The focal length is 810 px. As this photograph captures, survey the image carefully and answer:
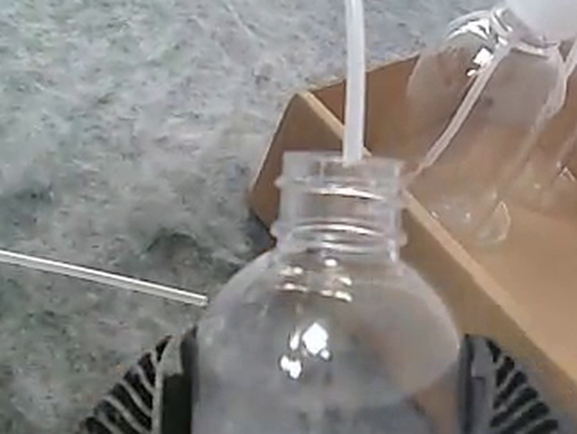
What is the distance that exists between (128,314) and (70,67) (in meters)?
0.100

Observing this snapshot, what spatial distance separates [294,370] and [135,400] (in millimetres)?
23

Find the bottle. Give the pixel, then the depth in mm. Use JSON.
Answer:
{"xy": [316, 372], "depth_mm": 120}

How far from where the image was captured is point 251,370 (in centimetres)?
12.1

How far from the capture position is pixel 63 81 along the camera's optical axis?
0.278m

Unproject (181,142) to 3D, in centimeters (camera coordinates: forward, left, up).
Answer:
(27.5, 3.6, 2.5)

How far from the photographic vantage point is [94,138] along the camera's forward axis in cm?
26.5

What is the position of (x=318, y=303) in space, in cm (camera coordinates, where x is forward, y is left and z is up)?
(12.4, -0.5, -1.3)

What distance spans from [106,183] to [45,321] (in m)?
0.052

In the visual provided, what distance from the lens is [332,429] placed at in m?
0.117

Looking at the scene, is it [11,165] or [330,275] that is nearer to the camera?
[330,275]

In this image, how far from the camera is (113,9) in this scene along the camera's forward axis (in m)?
0.309

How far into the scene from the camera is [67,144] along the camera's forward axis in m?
0.261

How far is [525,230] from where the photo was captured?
0.298 meters

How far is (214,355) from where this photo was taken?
0.124 meters

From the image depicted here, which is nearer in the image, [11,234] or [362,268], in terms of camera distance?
[362,268]
